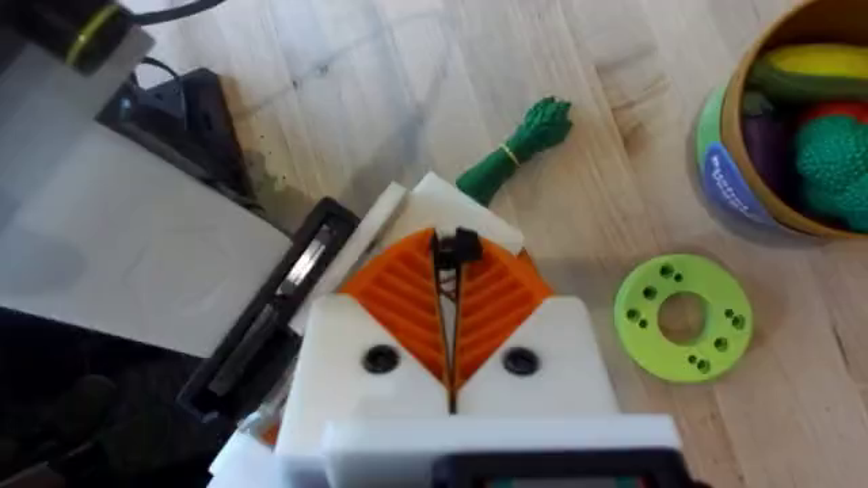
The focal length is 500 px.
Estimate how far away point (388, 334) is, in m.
0.148
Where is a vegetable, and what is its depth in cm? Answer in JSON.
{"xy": [514, 145], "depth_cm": 35.9}
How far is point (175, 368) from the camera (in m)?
1.301
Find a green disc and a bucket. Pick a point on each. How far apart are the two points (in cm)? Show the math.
Green disc: at (678, 319), depth ~ 35.5 cm
Bucket: at (787, 129), depth ~ 29.9 cm
Difference across the image ~ 13.0 cm
Depth difference = 35.5 - 29.9 = 5.6 cm
Distance = sqrt(difference across the image**2 + depth difference**2) = sqrt(13.0**2 + 5.6**2) = 14.2 cm
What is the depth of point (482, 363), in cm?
14.8
